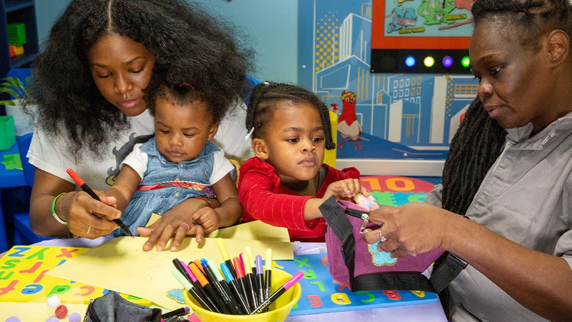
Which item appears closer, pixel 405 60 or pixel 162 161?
pixel 162 161

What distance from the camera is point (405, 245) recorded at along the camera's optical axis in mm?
1166

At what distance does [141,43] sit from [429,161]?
3.21 metres

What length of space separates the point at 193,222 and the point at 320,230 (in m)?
0.36

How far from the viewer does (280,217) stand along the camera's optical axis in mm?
1528

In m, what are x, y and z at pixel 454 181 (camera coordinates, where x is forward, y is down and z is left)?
(1.65, 0.06, -0.47)

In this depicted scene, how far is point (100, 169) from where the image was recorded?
70.9 inches

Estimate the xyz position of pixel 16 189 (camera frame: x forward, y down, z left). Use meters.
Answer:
(3.81, 0.18, 1.71)

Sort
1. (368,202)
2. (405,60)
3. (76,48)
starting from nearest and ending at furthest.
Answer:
(368,202)
(76,48)
(405,60)

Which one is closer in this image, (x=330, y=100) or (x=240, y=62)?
(x=240, y=62)

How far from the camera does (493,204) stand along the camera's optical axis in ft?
4.64

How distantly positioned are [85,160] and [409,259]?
1.03 meters

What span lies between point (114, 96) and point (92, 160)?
0.23 metres

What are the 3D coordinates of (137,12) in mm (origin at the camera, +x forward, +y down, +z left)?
(1679, -415, 414)

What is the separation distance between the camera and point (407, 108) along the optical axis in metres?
4.37

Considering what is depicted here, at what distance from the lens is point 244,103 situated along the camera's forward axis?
2027mm

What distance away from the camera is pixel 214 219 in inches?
62.5

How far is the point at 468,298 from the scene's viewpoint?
144 centimetres

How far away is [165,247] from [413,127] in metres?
3.23

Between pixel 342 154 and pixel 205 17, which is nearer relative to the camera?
pixel 205 17

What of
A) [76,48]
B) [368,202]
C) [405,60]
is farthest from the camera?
[405,60]

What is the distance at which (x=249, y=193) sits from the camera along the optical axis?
164 cm

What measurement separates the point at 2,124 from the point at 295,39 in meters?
2.06
